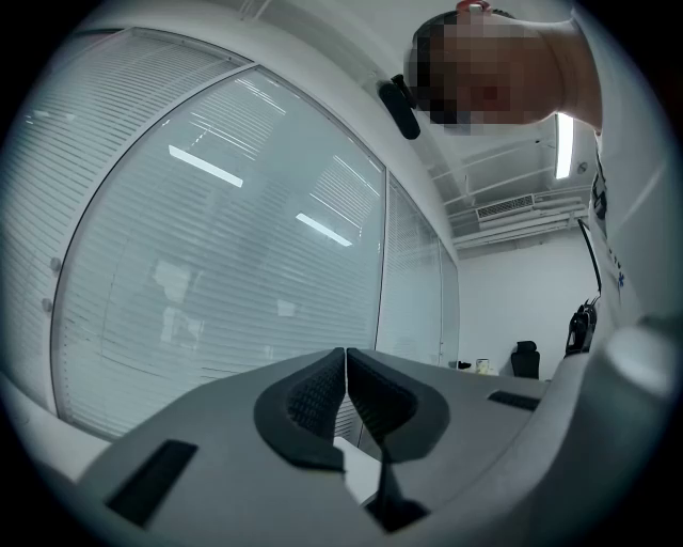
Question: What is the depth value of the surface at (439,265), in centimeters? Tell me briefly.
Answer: The z-distance from the camera to the surface at (439,265) is 149.2 centimeters.

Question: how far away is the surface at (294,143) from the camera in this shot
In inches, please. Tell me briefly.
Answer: The surface at (294,143) sits 20.4 inches from the camera.

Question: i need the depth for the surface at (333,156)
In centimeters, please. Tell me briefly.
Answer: The z-distance from the camera to the surface at (333,156) is 66.0 centimeters.

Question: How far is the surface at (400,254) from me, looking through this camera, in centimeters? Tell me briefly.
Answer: From where the picture was taken, the surface at (400,254) is about 92.9 centimeters away.

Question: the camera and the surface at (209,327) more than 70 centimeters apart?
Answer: No.

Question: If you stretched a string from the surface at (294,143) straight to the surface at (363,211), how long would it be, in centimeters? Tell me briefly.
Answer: The surface at (294,143) and the surface at (363,211) are 42.0 centimeters apart.

